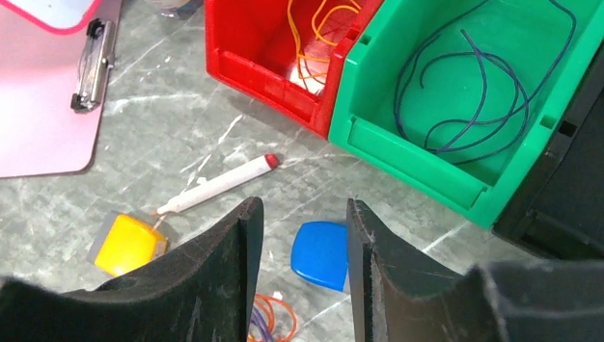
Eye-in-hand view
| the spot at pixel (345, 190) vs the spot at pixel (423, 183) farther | The spot at pixel (345, 190) |
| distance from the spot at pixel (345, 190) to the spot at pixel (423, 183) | 2.6 inches |
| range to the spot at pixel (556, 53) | 11.4 inches |
